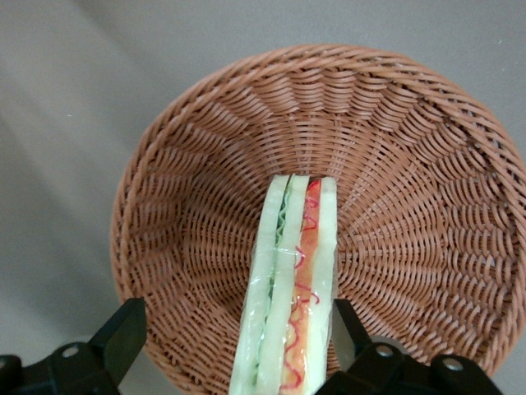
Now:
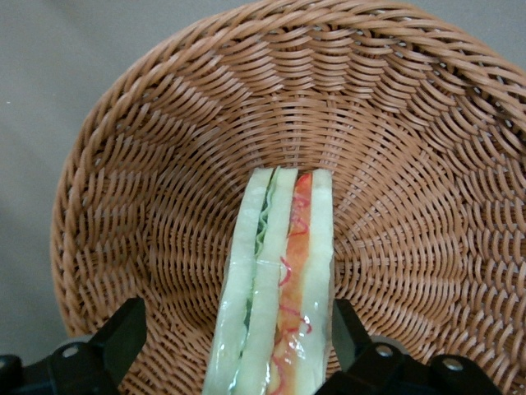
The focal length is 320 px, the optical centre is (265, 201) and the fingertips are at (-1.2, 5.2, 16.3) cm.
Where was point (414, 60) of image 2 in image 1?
[403, 95]
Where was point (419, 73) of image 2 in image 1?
[408, 104]
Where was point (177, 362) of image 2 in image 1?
[204, 333]
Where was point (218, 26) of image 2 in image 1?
[251, 66]
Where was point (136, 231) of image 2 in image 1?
[173, 224]
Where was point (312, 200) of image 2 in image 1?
[321, 202]
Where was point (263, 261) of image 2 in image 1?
[282, 249]
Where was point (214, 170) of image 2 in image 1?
[240, 175]
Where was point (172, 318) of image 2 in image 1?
[200, 297]
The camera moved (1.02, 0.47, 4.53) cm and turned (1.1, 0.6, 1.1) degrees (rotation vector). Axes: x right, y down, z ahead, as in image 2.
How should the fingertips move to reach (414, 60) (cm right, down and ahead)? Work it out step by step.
Same point in image 1: (403, 95)
Lens distortion: small
Corrected for the turn = (403, 95) rotated by (-1.1, -0.6, -1.1) degrees = (396, 100)
Parallax in y = 100 − 60 = 40 px
Pixels from centre = 100 − 201 = -101 px
Depth = (focal length × move down − pixels from centre × move ahead) / parallax = (320 × 0.47 − (-101) × 4.53) / 40 = (150.4 − (-457.53)) / 40 = 607.93 / 40 = 15.2 cm
Right of the camera ≈ 7.2 cm
Down from the camera ≈ -6.8 cm
Offset = (right, down, depth) − fingertips = (7.2, -6.8, 15.2) − (-1.2, 5.2, 16.3) = (8.4, -12.0, -1.1) cm
Would closing now pinch that exact spot? no
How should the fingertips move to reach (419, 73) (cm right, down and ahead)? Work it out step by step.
Same point in image 1: (408, 104)
Lens distortion: small
Corrected for the turn = (408, 104) rotated by (-1.1, -0.6, -1.1) degrees = (401, 108)
Parallax in y = 108 − 73 = 35 px
Pixels from centre = 108 − 201 = -93 px
Depth = (focal length × move down − pixels from centre × move ahead) / parallax = (320 × 0.47 − (-93) × 4.53) / 35 = (150.4 − (-421.29)) / 35 = 571.69 / 35 = 16.3 cm
Right of the camera = (x − centre x) × depth / focal length = (419 − 265) × 16.3 / 320 = 7.8 cm
Down from the camera = (y − centre y) × depth / focal length = (73 − 201) × 16.3 / 320 = -6.5 cm
Offset = (right, down, depth) − fingertips = (7.8, -6.5, 16.3) − (-1.2, 5.2, 16.3) = (9.0, -11.7, 0.0) cm
Would closing now pinch that exact spot? no
